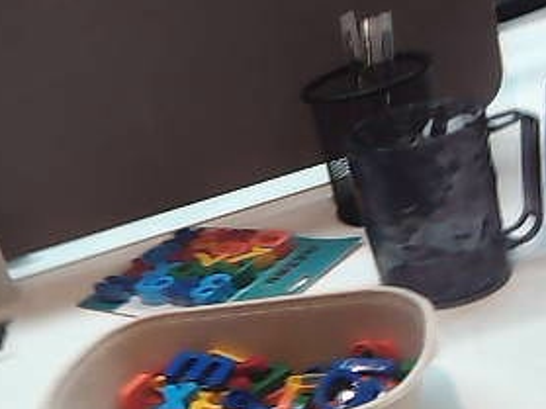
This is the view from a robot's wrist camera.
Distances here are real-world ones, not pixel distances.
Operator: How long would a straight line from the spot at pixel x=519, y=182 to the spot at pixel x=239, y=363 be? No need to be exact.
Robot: 11 in
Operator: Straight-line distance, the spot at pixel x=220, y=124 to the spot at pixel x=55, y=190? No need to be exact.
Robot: 6 in
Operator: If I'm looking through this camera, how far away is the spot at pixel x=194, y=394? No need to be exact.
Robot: 17 in
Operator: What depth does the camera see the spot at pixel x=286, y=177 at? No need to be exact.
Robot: 30 in
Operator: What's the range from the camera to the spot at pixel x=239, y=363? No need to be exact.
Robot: 18 in
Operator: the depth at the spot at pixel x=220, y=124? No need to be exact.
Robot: 28 in
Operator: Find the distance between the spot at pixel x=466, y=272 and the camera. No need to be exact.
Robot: 20 in
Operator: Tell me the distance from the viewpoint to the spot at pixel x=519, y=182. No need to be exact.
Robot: 25 in
